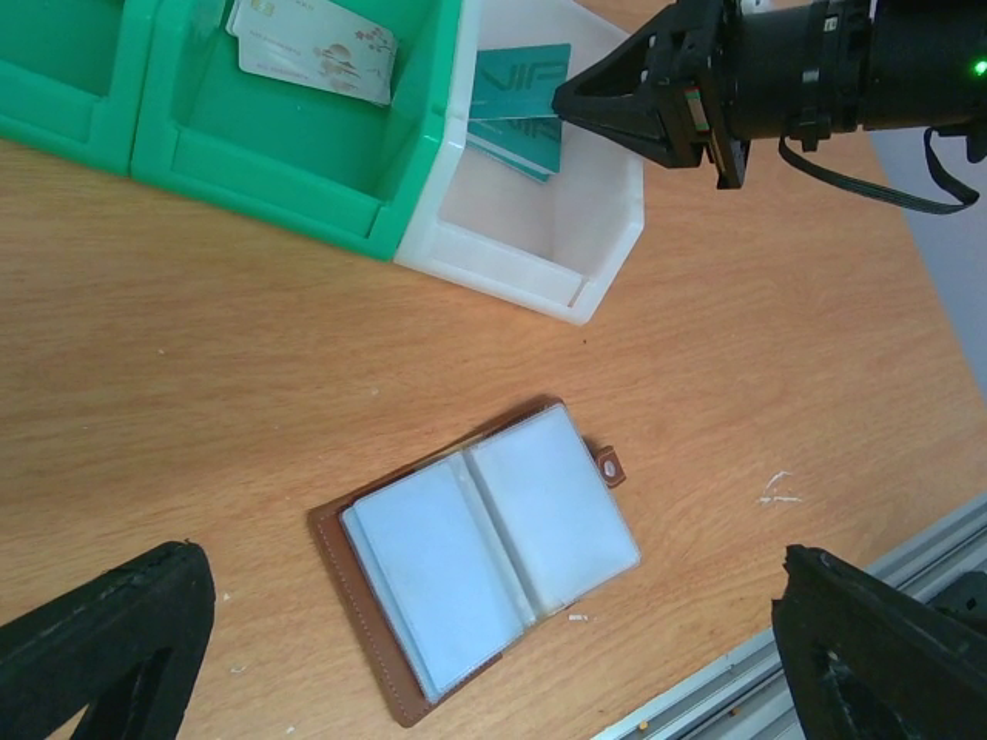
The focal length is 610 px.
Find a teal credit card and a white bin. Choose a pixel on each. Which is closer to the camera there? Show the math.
Teal credit card: pixel (515, 84), depth ≈ 37.8 cm
White bin: pixel (457, 238), depth ≈ 30.7 cm
Depths: 30.7 < 37.8
Answer: white bin
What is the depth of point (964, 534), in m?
0.531
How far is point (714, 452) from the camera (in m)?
0.413
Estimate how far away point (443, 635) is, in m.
0.279
